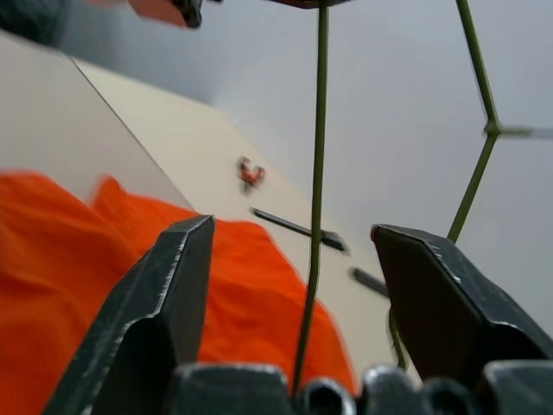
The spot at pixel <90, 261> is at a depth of 254 mm.
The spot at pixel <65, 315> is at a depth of 213 mm.
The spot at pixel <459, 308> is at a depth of 64 mm.
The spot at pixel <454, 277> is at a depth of 67 mm.
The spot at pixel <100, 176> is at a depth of 392 mm.
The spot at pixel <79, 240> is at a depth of 258 mm.
